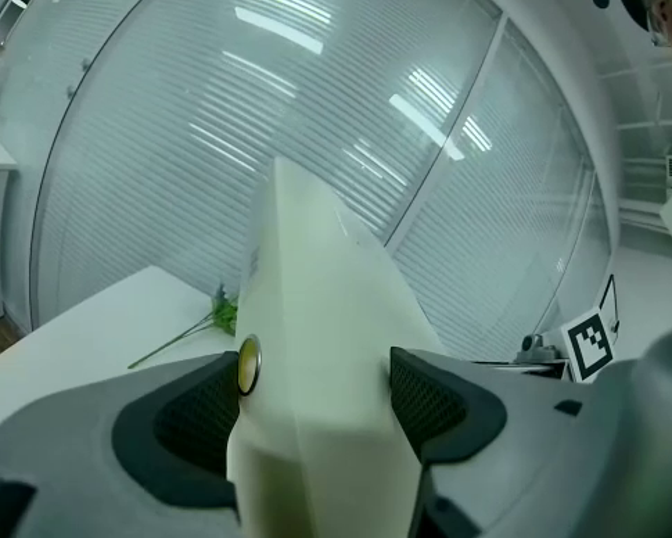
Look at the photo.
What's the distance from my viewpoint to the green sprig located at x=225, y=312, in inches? 15.7 inches
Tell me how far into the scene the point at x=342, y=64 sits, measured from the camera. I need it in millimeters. 418 millimeters
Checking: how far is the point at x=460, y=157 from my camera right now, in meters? 0.578 meters
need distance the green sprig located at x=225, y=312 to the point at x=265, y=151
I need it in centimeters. 39.1 centimeters
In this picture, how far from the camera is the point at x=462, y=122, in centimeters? 54.5 centimeters
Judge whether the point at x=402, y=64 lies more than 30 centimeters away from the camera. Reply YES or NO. YES
